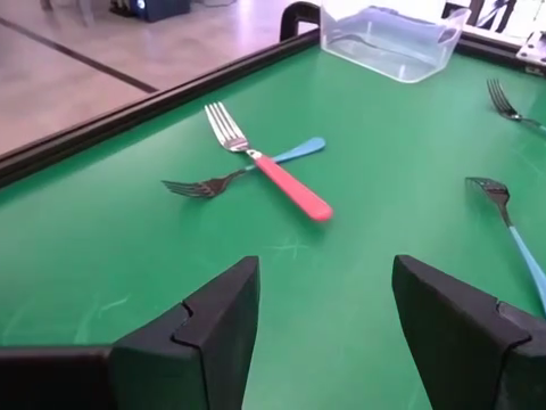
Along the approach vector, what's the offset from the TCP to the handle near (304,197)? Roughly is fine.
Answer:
Around 20cm forward.
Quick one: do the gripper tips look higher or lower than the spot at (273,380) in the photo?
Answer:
The gripper tips are higher in the photo.
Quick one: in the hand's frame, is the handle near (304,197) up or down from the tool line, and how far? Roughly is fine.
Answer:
Go 4cm down.
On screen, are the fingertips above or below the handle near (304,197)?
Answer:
The fingertips appear below the handle near (304,197) in the 2D image.
